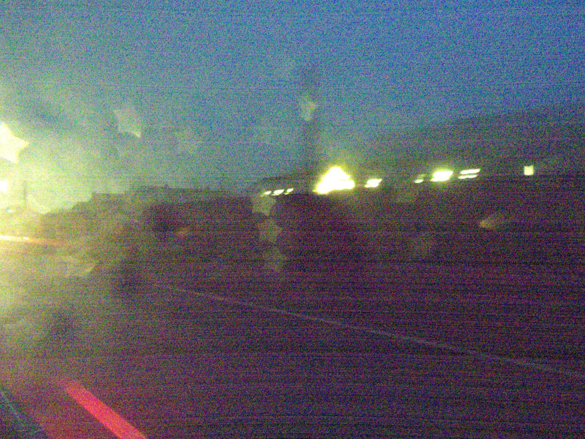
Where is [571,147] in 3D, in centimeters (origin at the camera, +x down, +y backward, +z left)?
(-102, -527, -406)

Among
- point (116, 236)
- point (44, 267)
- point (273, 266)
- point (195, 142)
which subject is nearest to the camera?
point (195, 142)

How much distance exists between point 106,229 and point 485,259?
15660mm

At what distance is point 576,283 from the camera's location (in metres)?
4.52

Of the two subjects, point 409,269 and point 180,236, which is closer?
point 409,269

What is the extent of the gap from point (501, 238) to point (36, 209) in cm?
3218

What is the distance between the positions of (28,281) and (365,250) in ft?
30.1

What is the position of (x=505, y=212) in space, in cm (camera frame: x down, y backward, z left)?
(-12, -585, -343)

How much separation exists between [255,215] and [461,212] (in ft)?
17.4

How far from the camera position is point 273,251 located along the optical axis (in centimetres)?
939

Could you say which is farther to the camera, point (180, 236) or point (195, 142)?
point (180, 236)

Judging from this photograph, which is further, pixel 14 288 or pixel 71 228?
pixel 71 228

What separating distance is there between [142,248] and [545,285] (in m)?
10.7

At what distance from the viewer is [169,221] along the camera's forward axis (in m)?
12.9

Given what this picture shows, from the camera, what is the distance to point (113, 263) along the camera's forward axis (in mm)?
13476

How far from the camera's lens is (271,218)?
9429 millimetres

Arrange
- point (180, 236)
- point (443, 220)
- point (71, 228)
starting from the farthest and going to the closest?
point (71, 228)
point (180, 236)
point (443, 220)

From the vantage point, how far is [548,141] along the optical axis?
543 centimetres

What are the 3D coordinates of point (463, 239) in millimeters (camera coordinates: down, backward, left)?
(337, -6241, -2939)

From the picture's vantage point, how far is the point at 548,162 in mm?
5453

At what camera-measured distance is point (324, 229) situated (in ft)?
27.2

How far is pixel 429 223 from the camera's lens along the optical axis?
6.67 metres

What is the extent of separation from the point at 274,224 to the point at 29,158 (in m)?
6.19
